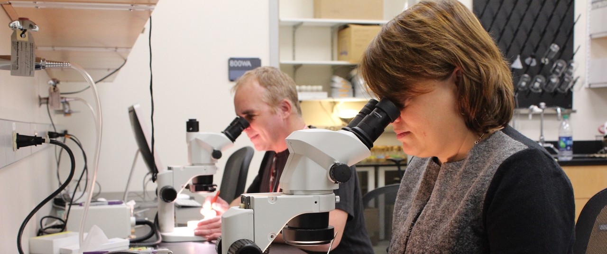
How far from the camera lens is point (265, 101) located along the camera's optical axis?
1.80 meters

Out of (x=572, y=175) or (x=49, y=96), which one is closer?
(x=49, y=96)

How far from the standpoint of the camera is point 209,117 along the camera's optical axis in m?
3.57

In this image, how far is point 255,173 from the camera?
3713 mm

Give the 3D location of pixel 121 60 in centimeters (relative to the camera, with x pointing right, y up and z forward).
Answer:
(-78, 28, 215)

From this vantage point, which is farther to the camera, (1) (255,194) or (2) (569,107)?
(2) (569,107)

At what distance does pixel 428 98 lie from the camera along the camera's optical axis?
3.03 ft

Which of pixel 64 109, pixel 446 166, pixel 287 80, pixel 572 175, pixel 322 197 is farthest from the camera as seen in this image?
pixel 572 175

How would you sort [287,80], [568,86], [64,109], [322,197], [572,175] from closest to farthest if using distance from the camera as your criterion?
1. [322,197]
2. [287,80]
3. [64,109]
4. [572,175]
5. [568,86]

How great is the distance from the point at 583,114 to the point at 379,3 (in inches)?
73.9

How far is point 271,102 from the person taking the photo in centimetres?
181

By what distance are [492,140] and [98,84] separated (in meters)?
3.00

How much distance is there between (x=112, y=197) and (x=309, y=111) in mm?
1961

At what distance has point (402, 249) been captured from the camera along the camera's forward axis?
109 cm

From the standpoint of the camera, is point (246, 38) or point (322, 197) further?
point (246, 38)

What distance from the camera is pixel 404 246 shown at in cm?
108

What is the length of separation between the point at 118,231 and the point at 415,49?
1136 mm

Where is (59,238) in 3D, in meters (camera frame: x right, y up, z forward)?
(-0.68, -0.31, 1.39)

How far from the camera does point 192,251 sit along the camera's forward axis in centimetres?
141

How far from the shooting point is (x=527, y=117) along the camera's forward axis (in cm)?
402

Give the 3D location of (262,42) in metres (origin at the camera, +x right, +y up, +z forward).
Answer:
(-0.30, 0.62, 3.67)

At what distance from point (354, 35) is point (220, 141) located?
2569 millimetres

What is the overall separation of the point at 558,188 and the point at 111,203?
139cm
